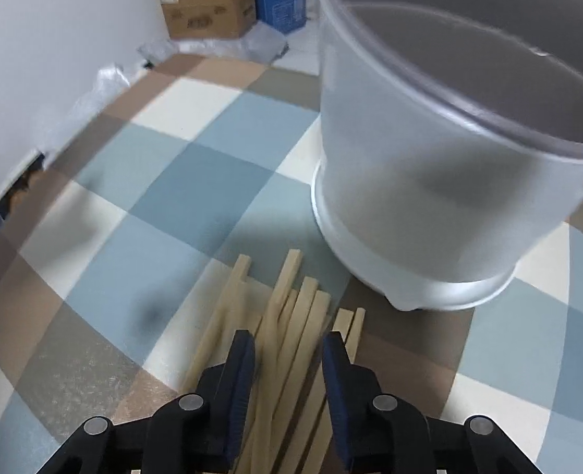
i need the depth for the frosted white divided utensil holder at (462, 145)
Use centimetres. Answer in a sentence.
The camera is separated from the frosted white divided utensil holder at (462, 145) by 6 cm.
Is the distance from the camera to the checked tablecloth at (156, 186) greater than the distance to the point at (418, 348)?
yes
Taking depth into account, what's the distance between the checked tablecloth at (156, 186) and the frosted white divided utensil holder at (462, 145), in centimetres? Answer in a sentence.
As the crow flies, the checked tablecloth at (156, 186) to the frosted white divided utensil holder at (462, 145) is 17 cm.
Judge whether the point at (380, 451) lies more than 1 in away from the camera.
yes
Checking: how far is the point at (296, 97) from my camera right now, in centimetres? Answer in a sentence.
From where the picture was taken, the point at (296, 97) is about 22 cm away.
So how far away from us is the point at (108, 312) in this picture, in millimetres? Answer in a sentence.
The z-distance from the camera to the point at (108, 312) is 137 mm.
